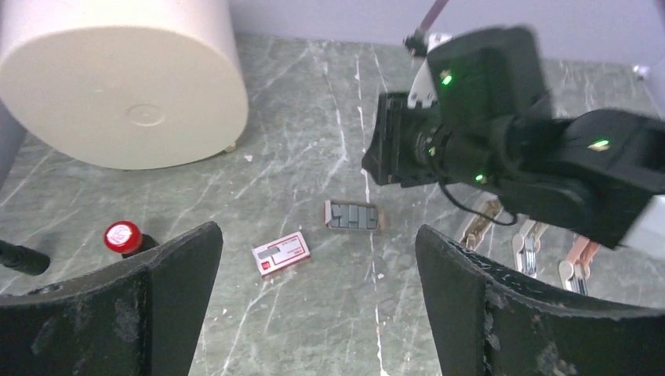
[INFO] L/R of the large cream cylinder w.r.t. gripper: left
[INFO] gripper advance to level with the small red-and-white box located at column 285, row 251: 5.4 inches
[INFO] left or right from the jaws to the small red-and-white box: left
